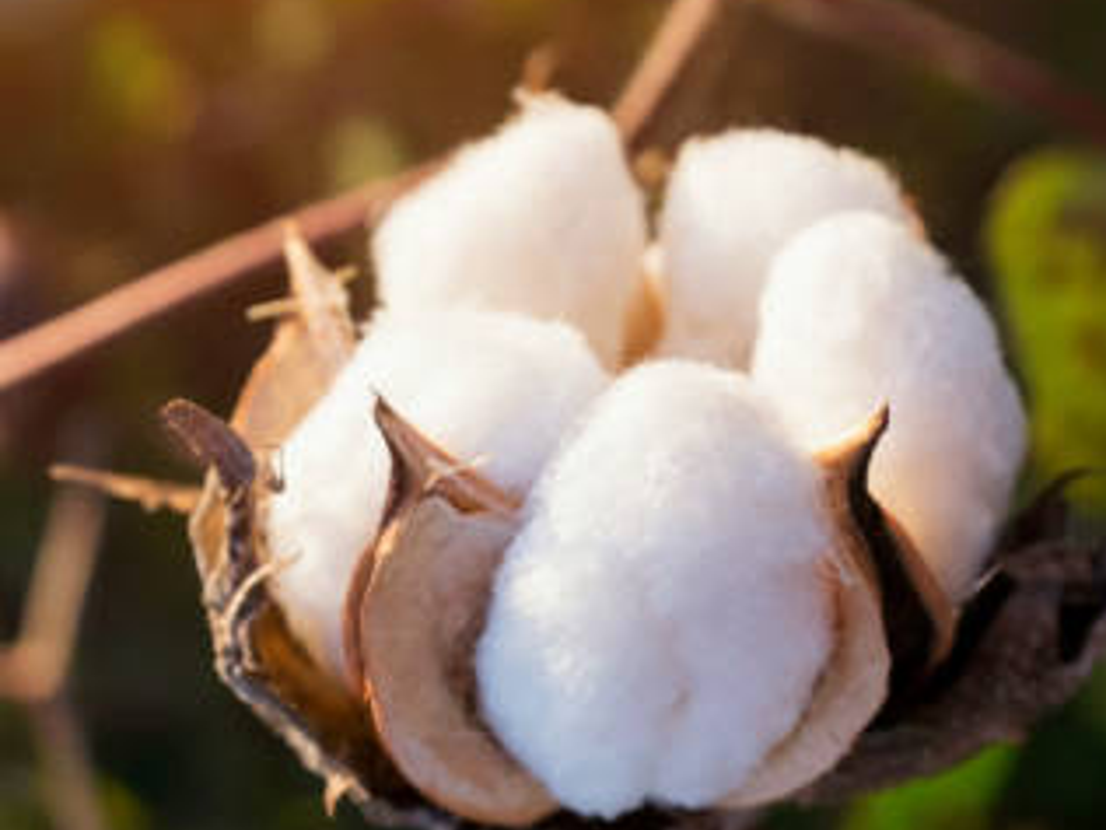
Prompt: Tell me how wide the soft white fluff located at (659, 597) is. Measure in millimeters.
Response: 24 mm

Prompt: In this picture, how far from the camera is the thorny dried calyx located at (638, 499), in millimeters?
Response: 250 mm

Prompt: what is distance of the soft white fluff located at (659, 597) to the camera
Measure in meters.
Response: 0.250 m

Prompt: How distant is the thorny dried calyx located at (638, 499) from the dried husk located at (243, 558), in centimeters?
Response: 3.1 cm

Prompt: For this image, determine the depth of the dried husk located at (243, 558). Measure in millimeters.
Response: 257 mm

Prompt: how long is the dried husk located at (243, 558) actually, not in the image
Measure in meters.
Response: 0.042 m

